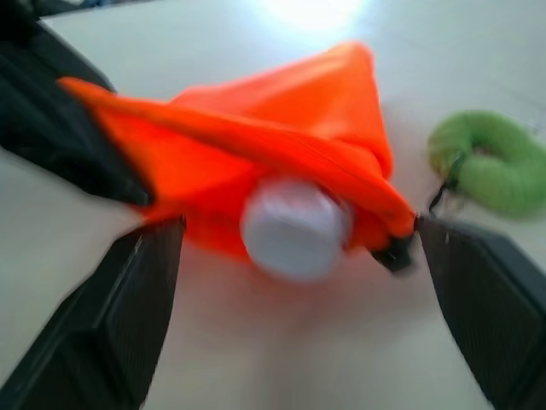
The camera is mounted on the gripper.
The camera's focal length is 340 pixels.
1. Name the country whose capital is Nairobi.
Nairobi is the capital of Kenya.
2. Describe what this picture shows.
Dark gripper fingers are around a bright orange piece of fabric with a round white object in front of it, on a pale surface with a curved fuzzy green item to the right.
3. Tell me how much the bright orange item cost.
I can't tell its price from the photo.
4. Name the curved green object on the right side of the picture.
a fuzzy green ring-like object, possibly a plush charm
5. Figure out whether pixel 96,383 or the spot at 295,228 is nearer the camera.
pixel 96,383
